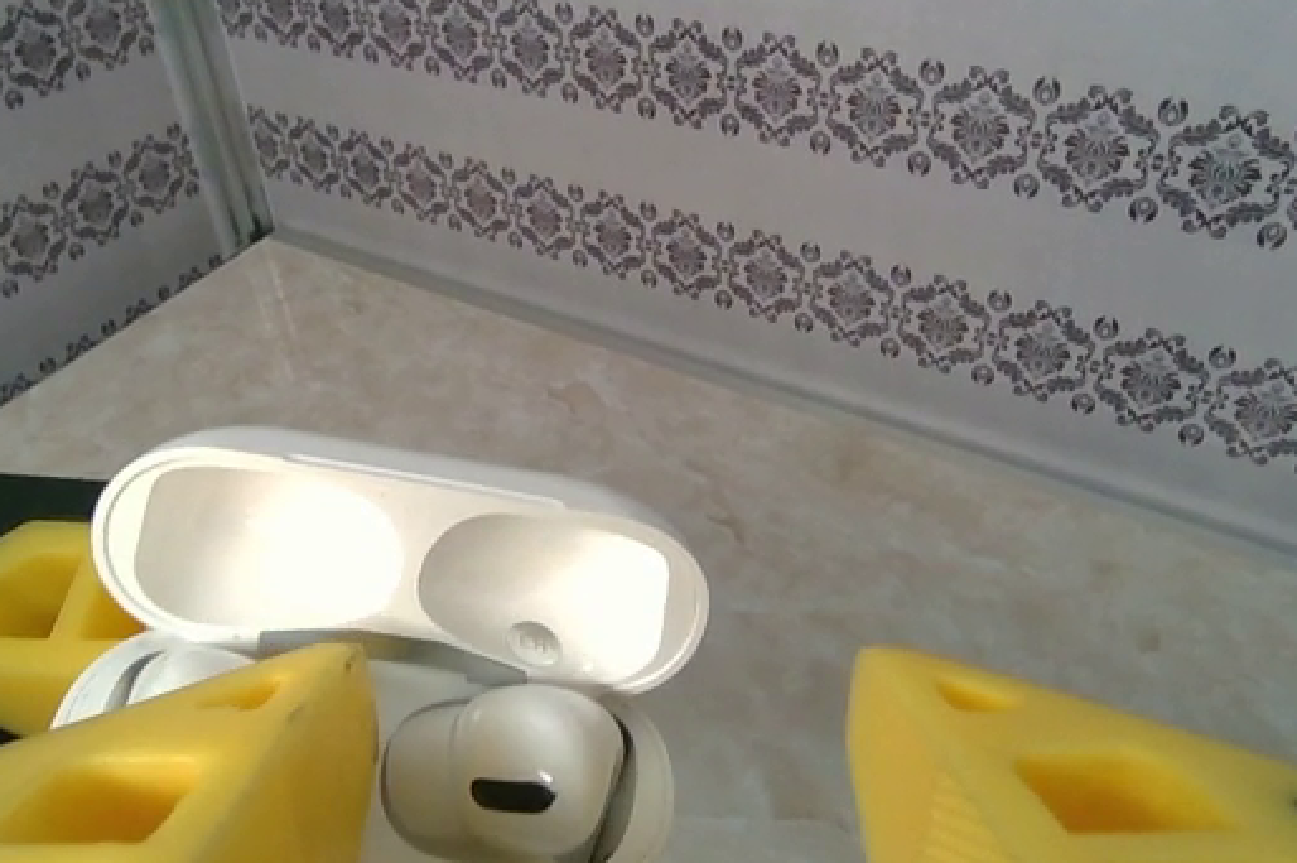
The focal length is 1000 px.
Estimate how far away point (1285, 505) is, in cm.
56.2
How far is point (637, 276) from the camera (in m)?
0.73
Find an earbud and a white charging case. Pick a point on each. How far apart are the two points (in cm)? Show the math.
Earbud: pixel (510, 770), depth ≈ 9.3 cm
White charging case: pixel (240, 538), depth ≈ 9.9 cm
Difference across the image ≈ 3.4 cm
Depth difference = 9.9 - 9.3 = 0.6 cm
Distance = √(difference across the image² + depth difference²) = √(3.4² + 0.6²) = 3.5 cm
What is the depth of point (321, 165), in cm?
85.8
